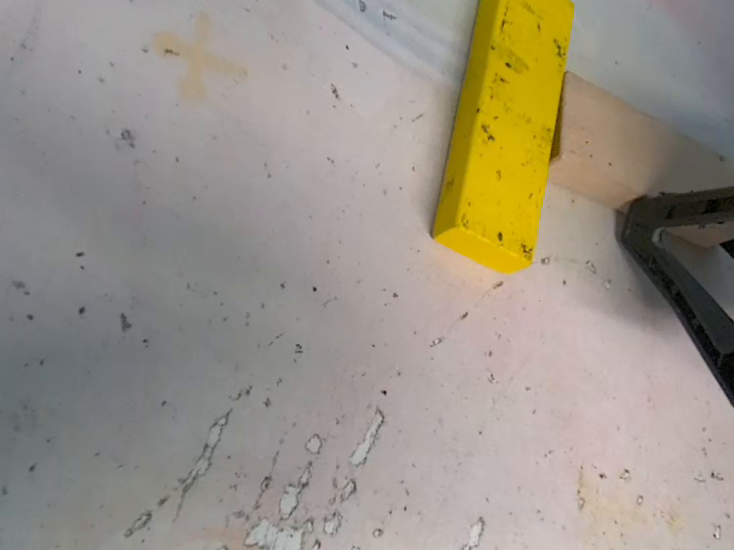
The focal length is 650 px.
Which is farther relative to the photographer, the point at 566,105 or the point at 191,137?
the point at 566,105

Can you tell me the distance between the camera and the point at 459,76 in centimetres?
22.1

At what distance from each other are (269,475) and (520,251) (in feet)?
0.318

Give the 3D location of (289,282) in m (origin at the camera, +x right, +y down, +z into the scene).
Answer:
(-0.021, 0.003, 0.181)

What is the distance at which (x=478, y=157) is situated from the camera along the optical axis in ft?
0.662

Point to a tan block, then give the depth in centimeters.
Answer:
(605,148), 22.4 centimeters

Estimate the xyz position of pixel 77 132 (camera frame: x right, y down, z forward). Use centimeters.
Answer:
(-6.8, -3.0, 16.5)

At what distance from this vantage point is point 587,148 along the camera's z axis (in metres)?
0.220

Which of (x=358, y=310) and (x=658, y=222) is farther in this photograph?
(x=658, y=222)

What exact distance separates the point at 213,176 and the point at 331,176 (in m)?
0.034

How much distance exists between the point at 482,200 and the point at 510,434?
69 mm

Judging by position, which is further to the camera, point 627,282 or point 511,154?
point 627,282

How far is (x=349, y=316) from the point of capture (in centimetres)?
18.6

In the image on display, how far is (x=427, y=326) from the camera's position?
196 millimetres

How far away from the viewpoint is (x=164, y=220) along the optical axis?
6.68 inches

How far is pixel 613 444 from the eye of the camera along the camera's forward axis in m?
0.220

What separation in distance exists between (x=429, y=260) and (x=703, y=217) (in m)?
0.089

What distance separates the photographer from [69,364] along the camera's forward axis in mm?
153
